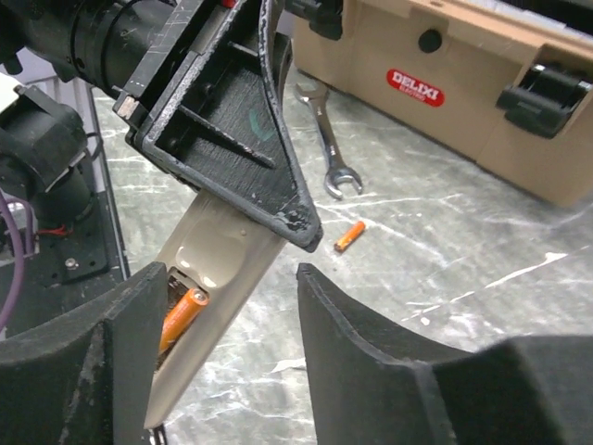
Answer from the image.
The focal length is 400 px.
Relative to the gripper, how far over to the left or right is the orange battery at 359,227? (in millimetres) 130 millimetres to the right
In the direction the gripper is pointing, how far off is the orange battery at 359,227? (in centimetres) 19.5 centimetres
